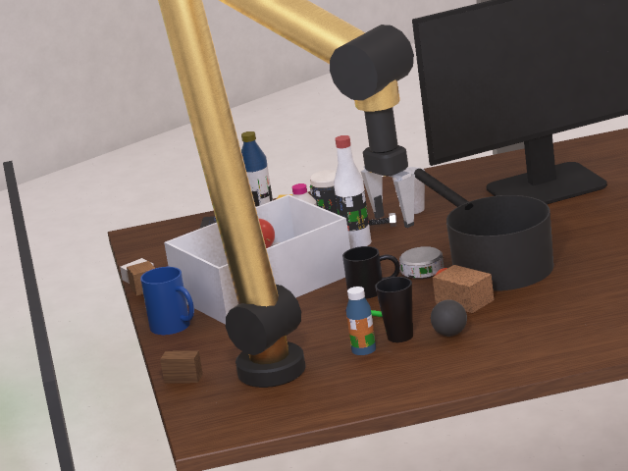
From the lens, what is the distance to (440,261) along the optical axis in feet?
13.209

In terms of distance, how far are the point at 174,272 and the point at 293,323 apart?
0.370 m

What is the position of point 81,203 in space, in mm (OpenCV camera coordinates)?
(-803, -110, 7147)

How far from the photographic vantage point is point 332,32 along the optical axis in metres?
3.303

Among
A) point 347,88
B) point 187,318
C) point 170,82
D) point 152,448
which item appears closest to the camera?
point 347,88

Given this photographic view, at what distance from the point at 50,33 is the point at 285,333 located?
12.665 feet

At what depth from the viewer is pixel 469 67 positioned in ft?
13.806

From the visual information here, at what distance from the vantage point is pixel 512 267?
3.905m

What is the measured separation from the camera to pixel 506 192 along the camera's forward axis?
4346 millimetres

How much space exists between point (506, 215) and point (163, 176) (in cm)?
335.1

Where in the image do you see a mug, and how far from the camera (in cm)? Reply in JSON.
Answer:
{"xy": [167, 300], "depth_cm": 391.8}

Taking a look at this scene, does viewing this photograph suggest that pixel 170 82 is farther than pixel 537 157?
Yes

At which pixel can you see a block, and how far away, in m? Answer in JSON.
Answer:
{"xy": [182, 366], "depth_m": 3.730}

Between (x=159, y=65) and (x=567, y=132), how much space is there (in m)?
1.552

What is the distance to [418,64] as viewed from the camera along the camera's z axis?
13.674 ft

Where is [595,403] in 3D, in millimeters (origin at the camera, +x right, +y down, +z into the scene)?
(724, 433, 5321)

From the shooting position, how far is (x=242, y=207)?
11.797ft

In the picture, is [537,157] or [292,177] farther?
[292,177]

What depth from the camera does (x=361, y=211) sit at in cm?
418.0
